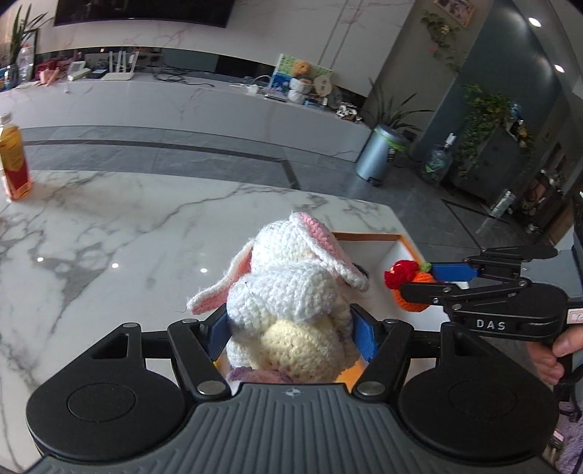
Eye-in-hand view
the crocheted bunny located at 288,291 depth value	11 cm
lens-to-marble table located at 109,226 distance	39 cm
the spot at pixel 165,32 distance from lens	118 cm
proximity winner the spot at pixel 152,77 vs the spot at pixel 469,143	The spot at pixel 152,77
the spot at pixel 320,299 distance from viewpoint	11 cm
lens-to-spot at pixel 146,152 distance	125 cm
